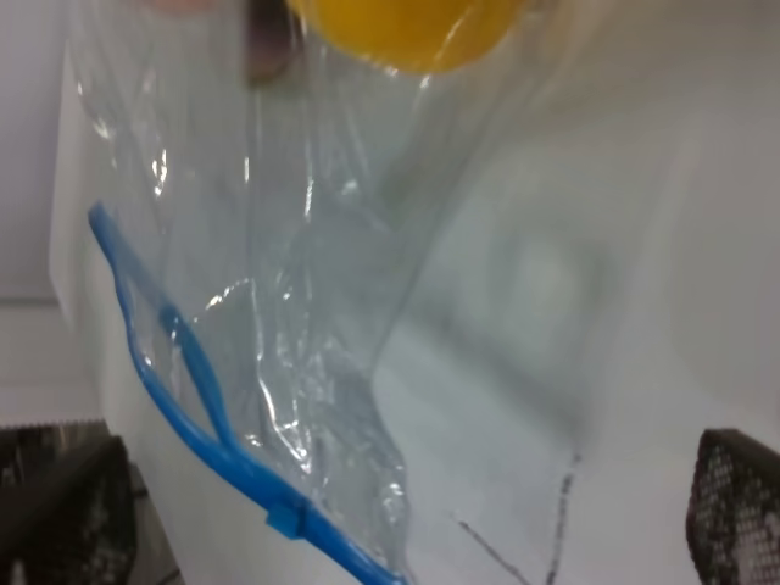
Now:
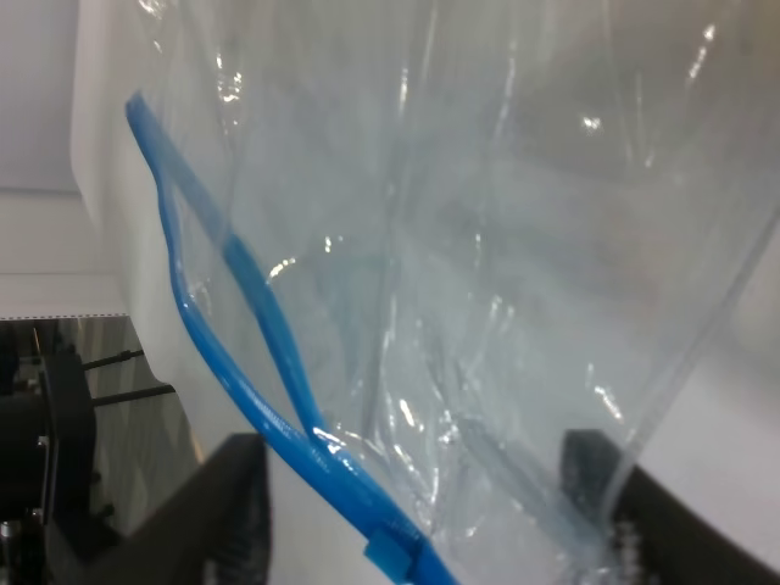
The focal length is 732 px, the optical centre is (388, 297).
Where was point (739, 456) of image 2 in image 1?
[531, 434]
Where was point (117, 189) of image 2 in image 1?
[94, 293]
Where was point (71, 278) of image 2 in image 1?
[53, 383]
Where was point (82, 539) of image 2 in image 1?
on the gripper
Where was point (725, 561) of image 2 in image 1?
on the gripper
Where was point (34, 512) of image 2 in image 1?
out of view
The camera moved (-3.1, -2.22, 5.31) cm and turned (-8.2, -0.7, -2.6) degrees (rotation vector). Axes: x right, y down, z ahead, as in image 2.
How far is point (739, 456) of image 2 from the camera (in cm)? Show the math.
Match in image 1: (531, 434)
Lens distortion: small
Corrected for the turn = (531, 434) rotated by (8.2, 0.7, 2.6) degrees = (534, 334)
Parallax in x = 534 − 739 = -205 px
Pixels from centre = 534 − 388 = 146 px
Depth = (focal length × move right − pixels from centre × move ahead) / parallax = (732 × (-3.1) − 146 × 5.31) / (-205) = (-2269.2 − 775.26) / (-205) = -3044.46 / (-205) = 14.9 cm
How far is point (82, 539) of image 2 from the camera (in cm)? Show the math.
Match in image 1: it moves with the camera, so can't triangulate
Depth by eye ≈ 8.6 cm
